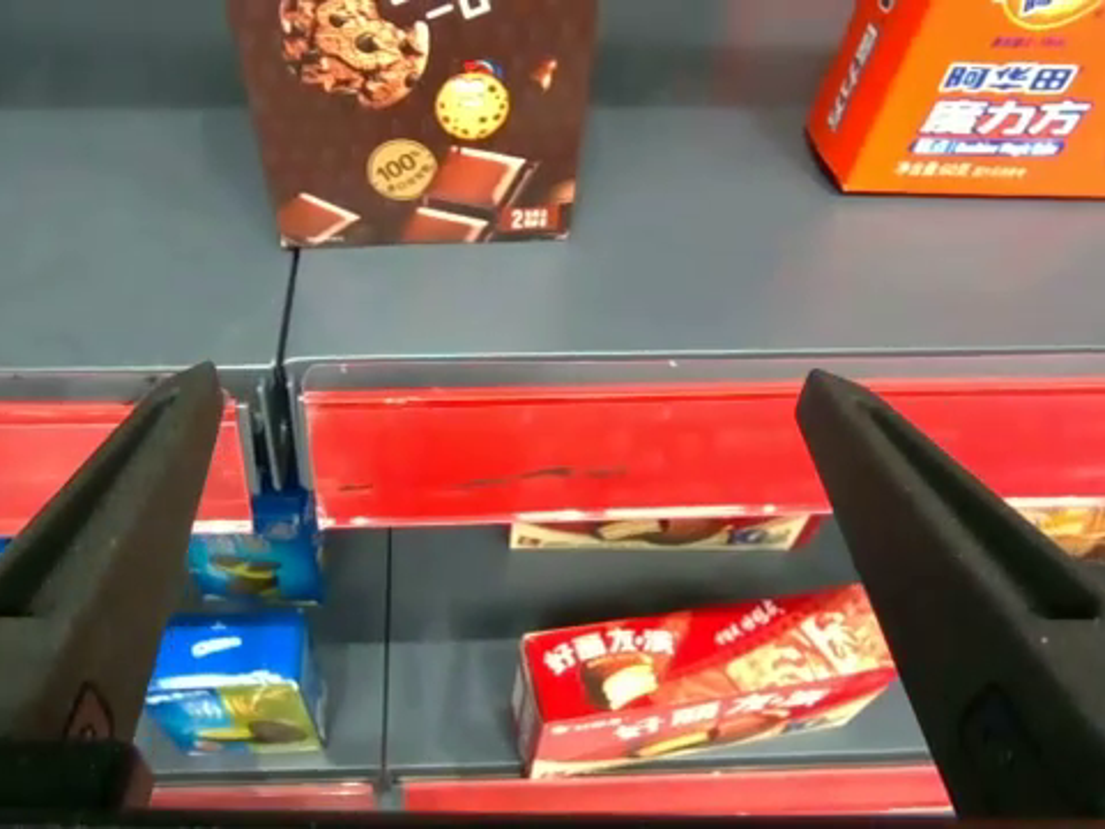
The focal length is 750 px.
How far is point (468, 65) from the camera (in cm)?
20.0
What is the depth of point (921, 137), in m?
0.24
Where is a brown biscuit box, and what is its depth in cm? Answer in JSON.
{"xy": [415, 93], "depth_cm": 20.4}
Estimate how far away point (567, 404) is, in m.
0.21
